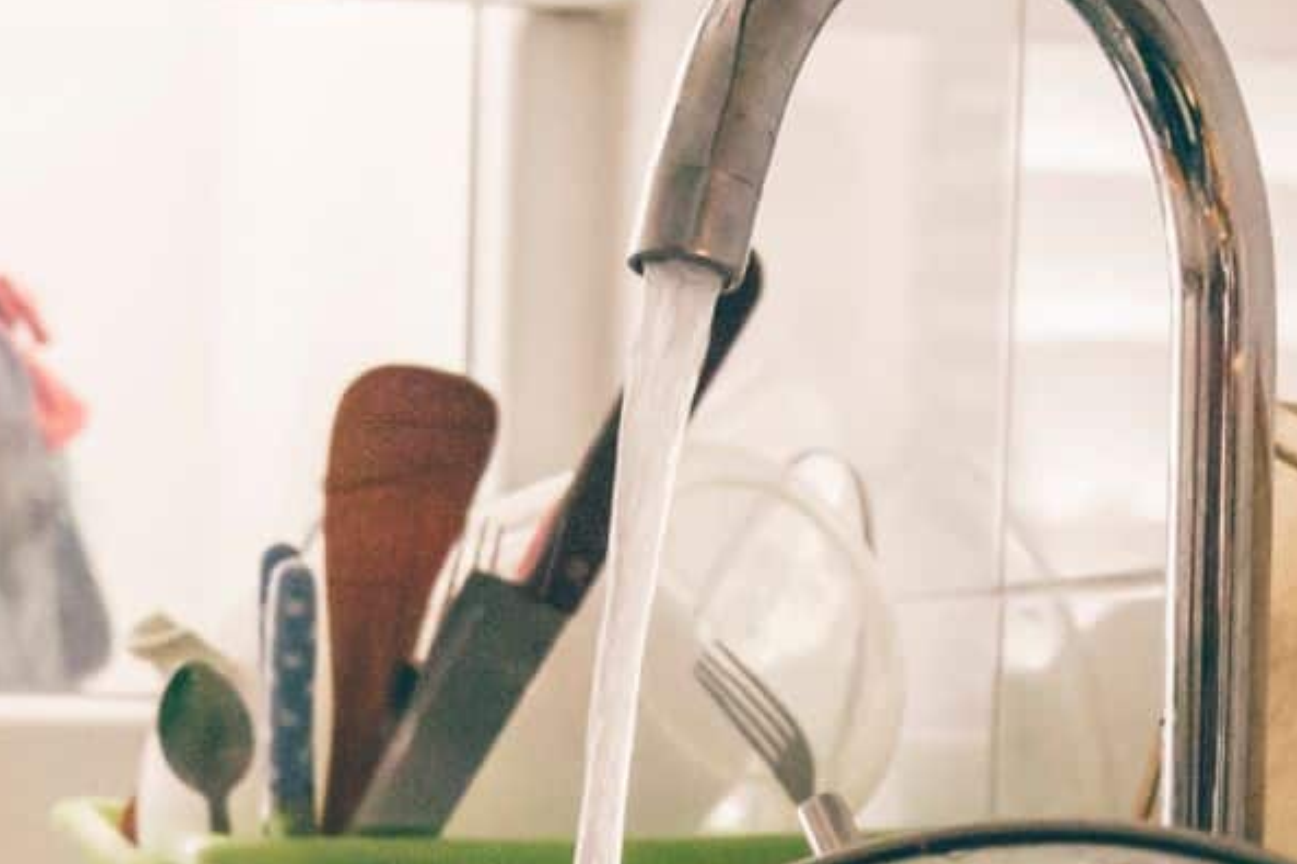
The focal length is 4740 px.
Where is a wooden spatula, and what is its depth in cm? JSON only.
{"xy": [390, 545], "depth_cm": 142.4}
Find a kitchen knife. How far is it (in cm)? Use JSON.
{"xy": [512, 624], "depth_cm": 136.7}
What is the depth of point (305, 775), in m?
1.448
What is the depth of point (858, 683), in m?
1.491
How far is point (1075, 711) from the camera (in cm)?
139.9
